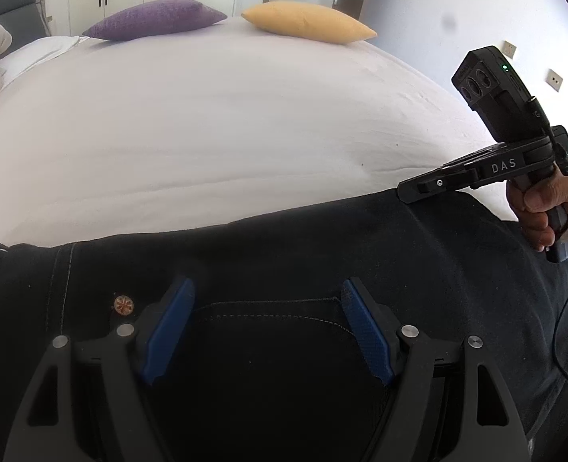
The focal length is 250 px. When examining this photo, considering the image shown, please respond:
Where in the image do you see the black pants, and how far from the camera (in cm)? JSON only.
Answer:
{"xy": [274, 248], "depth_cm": 14.2}

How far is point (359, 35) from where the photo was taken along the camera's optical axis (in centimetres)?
64.2

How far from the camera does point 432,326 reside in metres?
0.13

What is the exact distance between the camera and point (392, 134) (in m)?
0.26

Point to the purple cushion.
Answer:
[154,19]

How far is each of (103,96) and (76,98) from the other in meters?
0.07

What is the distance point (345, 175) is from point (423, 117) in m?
0.27

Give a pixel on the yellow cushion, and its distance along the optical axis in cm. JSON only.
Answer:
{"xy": [307, 21], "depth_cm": 59.7}

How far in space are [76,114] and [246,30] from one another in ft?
2.14

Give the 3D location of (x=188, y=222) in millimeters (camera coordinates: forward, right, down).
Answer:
(146, -60, -5)

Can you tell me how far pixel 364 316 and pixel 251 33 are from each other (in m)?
0.80

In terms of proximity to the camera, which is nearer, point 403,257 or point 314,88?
point 403,257

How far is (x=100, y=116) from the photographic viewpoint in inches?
8.23

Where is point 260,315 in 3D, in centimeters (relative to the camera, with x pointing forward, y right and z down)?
(12.1, -1.2, 4.3)

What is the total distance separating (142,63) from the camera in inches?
13.02

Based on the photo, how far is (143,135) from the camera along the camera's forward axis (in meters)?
0.19

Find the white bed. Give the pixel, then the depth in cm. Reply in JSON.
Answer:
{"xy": [194, 119], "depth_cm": 21.7}

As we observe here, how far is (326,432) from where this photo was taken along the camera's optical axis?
0.297ft

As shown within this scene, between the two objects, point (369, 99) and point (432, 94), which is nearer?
point (369, 99)

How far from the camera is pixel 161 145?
0.19m
